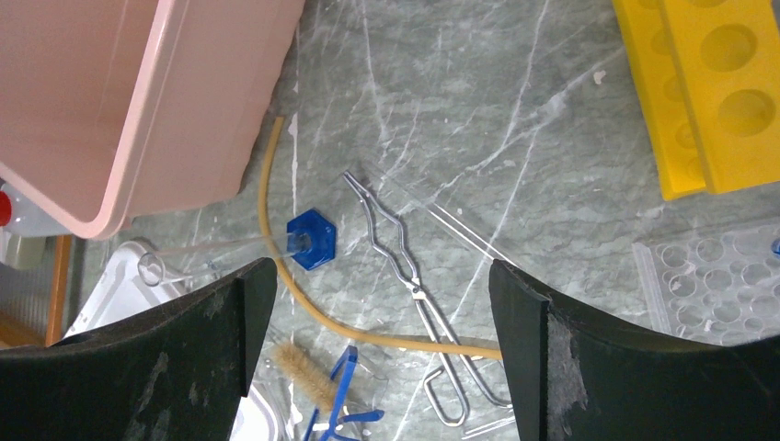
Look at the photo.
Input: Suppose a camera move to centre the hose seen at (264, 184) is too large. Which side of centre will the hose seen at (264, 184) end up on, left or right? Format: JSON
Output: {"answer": "right"}
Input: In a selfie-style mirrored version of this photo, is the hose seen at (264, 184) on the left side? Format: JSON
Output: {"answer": "no"}
